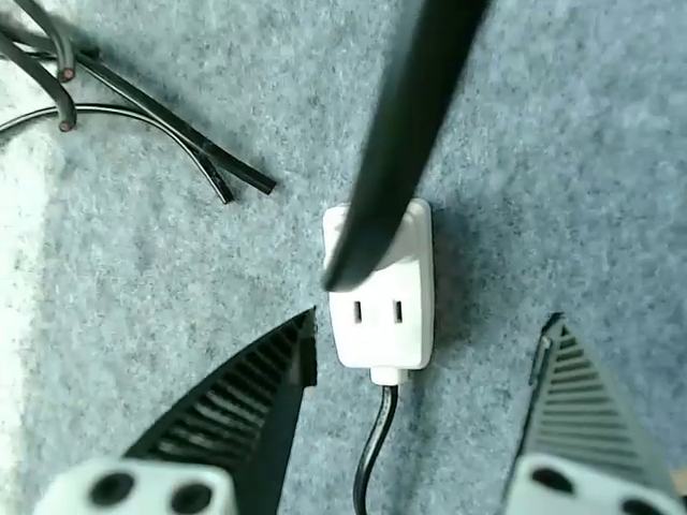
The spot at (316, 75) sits 150 mm from the camera.
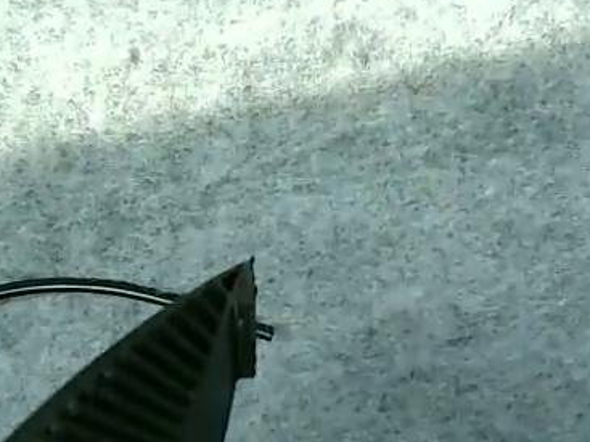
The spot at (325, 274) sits 188 mm from the camera.
